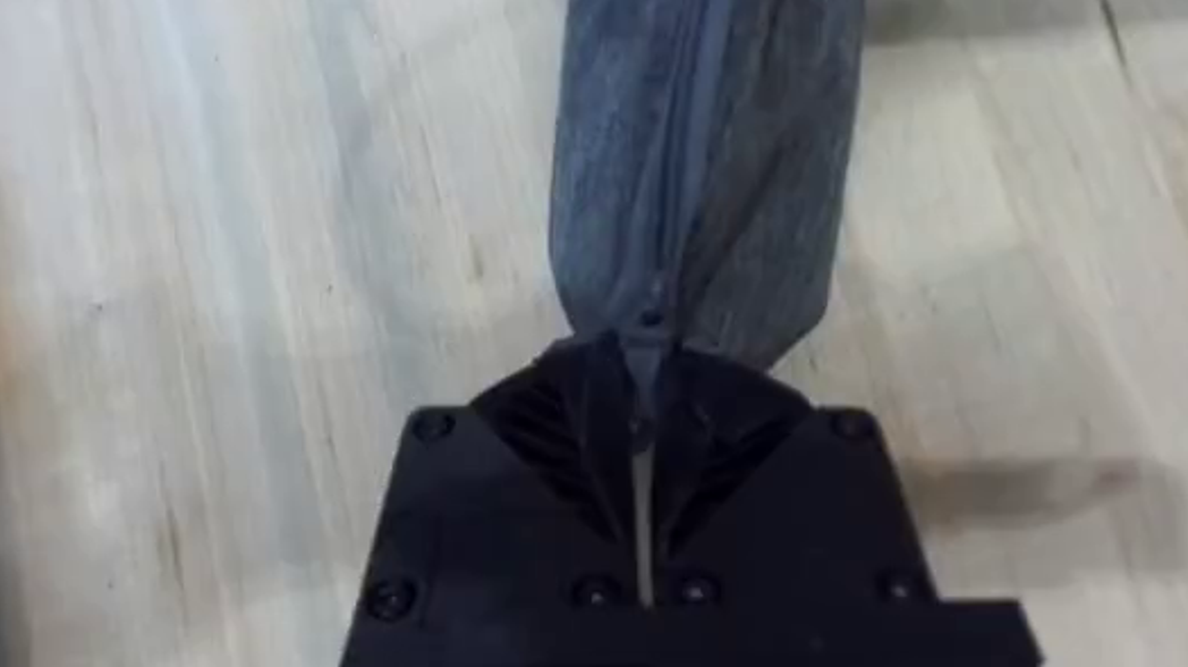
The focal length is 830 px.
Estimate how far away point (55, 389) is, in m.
0.29
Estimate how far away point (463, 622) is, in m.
0.11
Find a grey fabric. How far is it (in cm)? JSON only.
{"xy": [715, 7], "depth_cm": 19.8}
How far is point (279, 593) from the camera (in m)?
0.27
